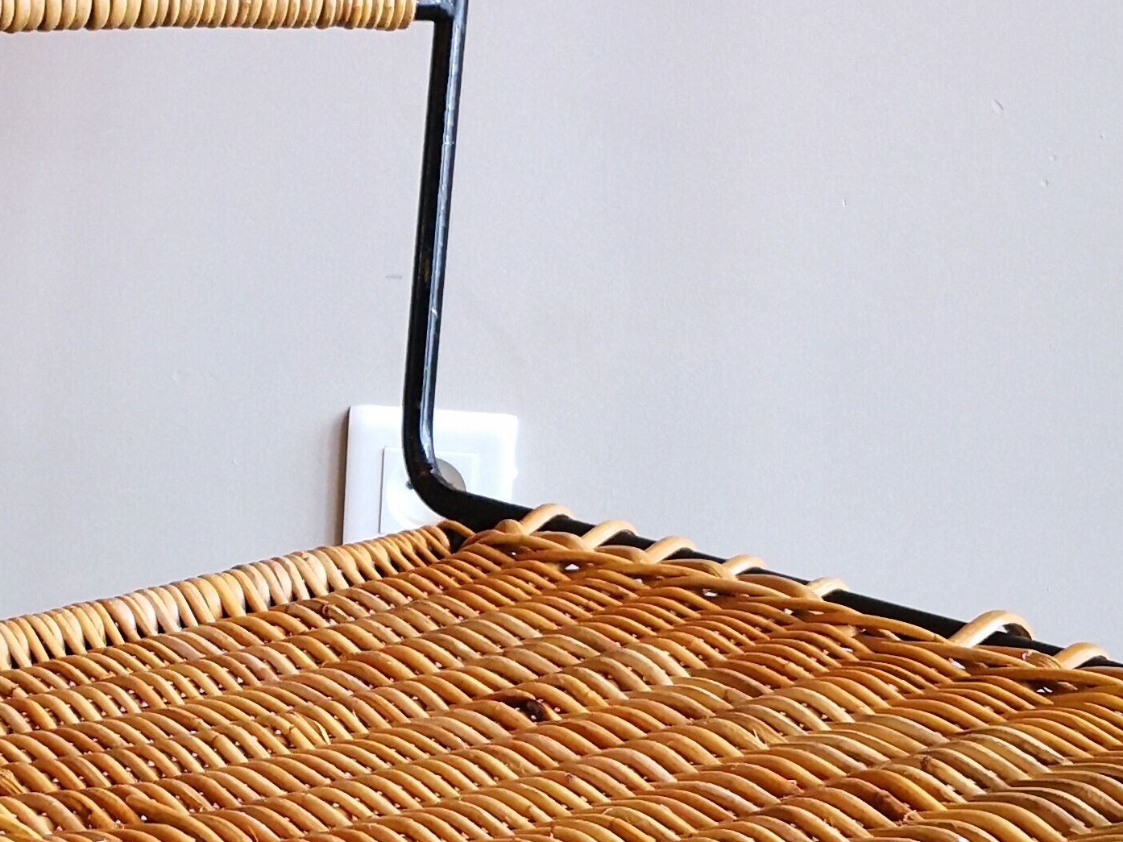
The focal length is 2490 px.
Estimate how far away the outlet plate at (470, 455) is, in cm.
122.0
